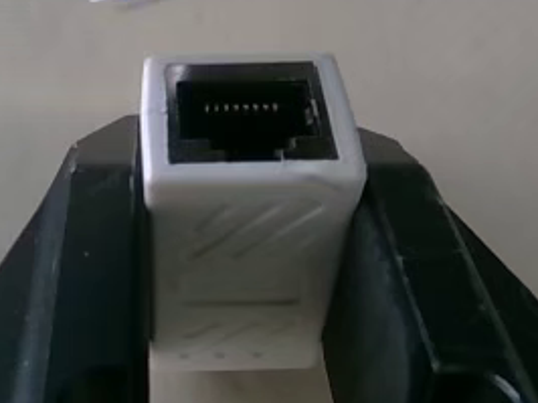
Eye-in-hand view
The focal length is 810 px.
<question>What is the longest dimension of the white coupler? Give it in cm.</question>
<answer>3.5</answer>
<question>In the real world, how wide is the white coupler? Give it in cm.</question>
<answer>1.9</answer>
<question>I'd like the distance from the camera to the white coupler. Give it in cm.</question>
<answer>7.6</answer>
